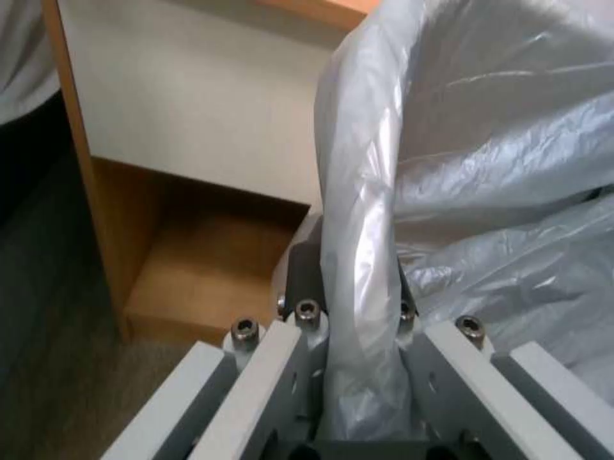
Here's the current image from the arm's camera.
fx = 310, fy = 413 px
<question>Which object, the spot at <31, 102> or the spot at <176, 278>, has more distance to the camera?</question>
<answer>the spot at <176, 278></answer>
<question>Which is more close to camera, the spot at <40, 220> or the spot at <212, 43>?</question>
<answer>the spot at <212, 43></answer>
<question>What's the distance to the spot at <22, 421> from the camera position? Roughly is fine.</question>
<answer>42 cm</answer>
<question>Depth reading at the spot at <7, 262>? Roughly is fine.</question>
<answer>40 cm</answer>
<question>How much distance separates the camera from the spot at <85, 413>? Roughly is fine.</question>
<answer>44 cm</answer>
